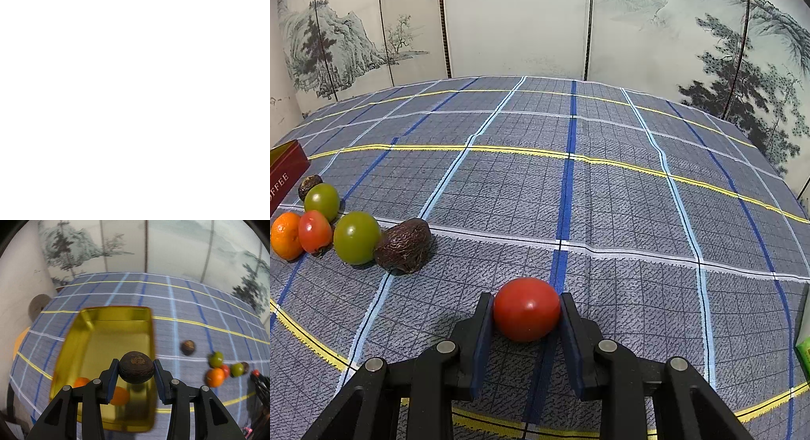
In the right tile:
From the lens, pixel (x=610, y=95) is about 0.402 m away.
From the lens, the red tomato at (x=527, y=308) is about 0.098 m away.
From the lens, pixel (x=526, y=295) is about 0.101 m away.
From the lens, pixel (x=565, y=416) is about 0.084 m away.
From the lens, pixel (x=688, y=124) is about 0.349 m away.
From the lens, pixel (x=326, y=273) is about 0.126 m away.
